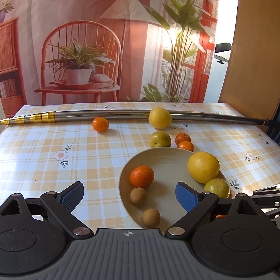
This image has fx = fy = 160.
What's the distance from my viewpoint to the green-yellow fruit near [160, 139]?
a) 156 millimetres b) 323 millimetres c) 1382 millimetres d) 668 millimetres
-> b
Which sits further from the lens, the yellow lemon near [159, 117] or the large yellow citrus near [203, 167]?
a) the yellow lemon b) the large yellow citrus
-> a
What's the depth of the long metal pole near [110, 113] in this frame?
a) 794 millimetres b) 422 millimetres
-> b
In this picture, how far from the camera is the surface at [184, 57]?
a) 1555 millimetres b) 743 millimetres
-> b
